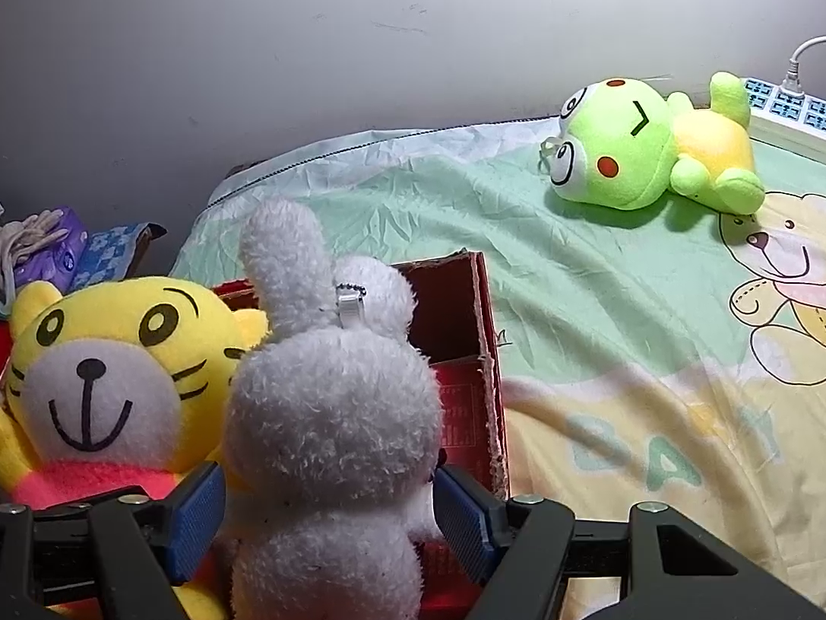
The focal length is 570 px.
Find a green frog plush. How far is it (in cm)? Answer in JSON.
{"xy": [639, 153], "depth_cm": 39.6}
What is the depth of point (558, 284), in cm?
40.4
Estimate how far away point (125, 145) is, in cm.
70.8
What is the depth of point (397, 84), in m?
0.597
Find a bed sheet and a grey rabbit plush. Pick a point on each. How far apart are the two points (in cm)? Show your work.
Bed sheet: at (677, 373), depth ≈ 31.7 cm
Grey rabbit plush: at (327, 434), depth ≈ 17.2 cm
Offset across the image ≈ 22.4 cm
Depth offset = 31.7 - 17.2 = 14.5 cm
Distance = √(offset across the image² + depth offset²) = √(22.4² + 14.5²) = 26.7 cm
